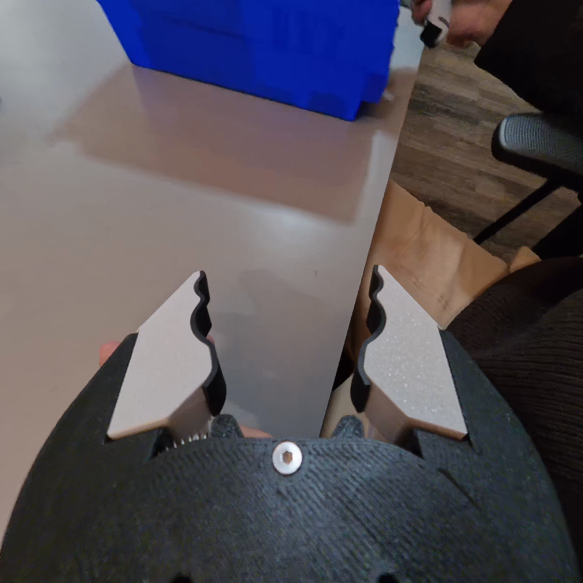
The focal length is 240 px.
depth to the grey table at pixel (158, 220) (cm):
20
the black office chair at pixel (542, 151) depth value (cm):
25
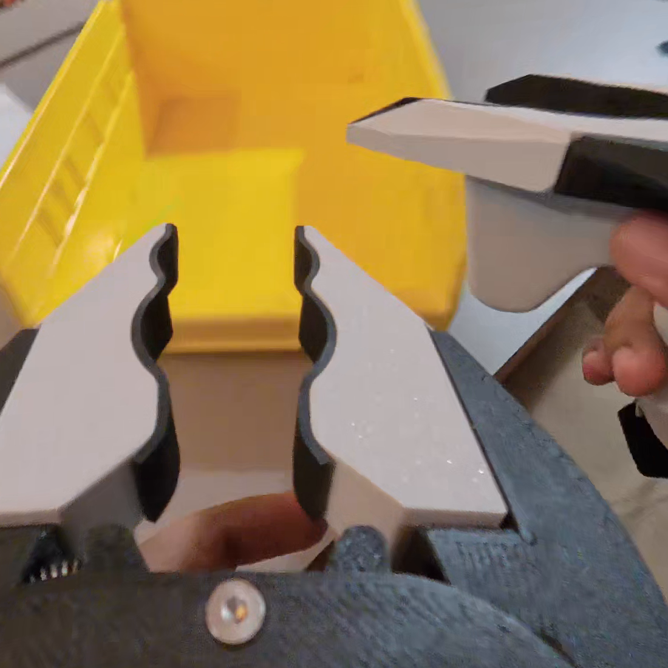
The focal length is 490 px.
depth to the empty yellow plastic bin at pixel (229, 137) (cm):
38
pixel (210, 508) depth value (cm):
22
